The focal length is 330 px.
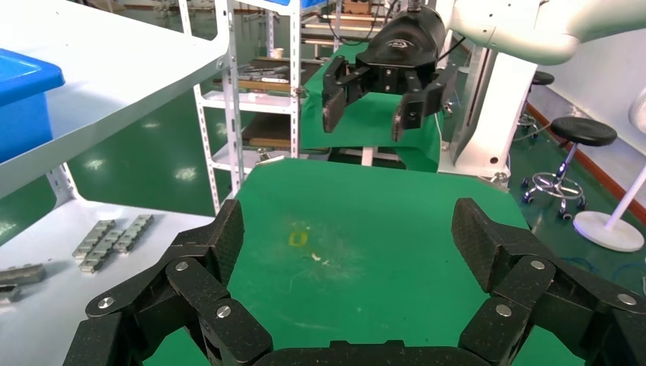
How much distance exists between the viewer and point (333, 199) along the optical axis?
66.9 cm

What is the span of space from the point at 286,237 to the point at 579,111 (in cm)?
294.7

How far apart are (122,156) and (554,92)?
3510mm

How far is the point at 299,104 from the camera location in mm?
1327

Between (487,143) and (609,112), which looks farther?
(609,112)

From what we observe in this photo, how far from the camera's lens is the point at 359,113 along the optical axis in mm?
1329

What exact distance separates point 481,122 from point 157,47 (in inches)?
61.44

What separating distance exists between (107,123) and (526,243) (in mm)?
359

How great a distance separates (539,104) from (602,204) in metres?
1.402

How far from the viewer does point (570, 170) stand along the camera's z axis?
2.448 metres

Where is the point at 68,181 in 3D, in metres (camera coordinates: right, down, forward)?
(-0.593, -0.014, 0.762)

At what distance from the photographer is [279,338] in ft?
1.362

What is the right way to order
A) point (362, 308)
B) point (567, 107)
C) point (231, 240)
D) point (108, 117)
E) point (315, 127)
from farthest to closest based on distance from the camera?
point (567, 107), point (315, 127), point (362, 308), point (108, 117), point (231, 240)

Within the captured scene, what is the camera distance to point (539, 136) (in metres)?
2.888

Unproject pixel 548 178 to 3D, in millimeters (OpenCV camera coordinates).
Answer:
(1541, -64, 2250)

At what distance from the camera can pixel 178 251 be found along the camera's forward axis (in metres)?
0.115

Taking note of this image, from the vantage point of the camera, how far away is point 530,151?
2646 millimetres

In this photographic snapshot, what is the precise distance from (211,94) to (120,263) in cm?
95.3

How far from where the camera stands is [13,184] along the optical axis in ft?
0.808

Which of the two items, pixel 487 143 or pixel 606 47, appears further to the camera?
pixel 606 47

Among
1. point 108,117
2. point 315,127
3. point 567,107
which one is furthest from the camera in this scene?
point 567,107

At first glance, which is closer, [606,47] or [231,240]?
[231,240]

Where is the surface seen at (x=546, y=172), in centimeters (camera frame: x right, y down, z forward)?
(151.5, -9.9, 223.6)
